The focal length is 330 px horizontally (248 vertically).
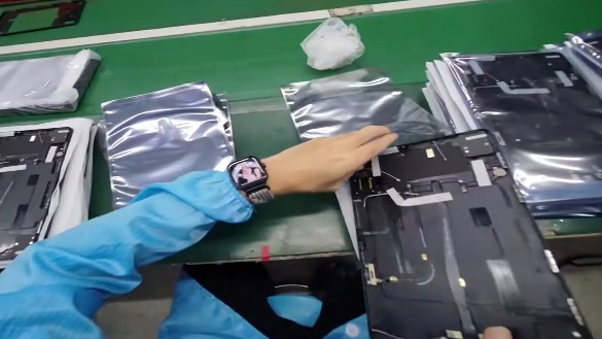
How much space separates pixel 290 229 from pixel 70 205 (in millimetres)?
322

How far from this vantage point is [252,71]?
612mm

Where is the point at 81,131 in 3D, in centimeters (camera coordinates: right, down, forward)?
(-37.1, -8.1, 50.4)

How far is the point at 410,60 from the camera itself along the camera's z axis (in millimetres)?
764

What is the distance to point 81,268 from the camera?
0.309 meters

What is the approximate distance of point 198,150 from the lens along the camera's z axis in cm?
49.5

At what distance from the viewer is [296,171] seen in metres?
0.354

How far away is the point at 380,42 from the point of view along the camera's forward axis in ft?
2.409

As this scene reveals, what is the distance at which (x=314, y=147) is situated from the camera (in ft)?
1.195

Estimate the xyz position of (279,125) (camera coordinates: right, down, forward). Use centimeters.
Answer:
(-3.5, -9.8, 54.1)

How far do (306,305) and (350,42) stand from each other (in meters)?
0.655

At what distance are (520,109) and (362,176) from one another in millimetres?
253

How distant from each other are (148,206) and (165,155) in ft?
0.600

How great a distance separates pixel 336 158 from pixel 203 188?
0.146m

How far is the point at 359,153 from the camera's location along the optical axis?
1.201 ft

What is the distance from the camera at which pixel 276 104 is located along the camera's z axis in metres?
0.564

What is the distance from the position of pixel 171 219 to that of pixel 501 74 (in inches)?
20.32

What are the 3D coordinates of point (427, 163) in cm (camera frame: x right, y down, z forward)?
(14.4, -1.3, 40.2)
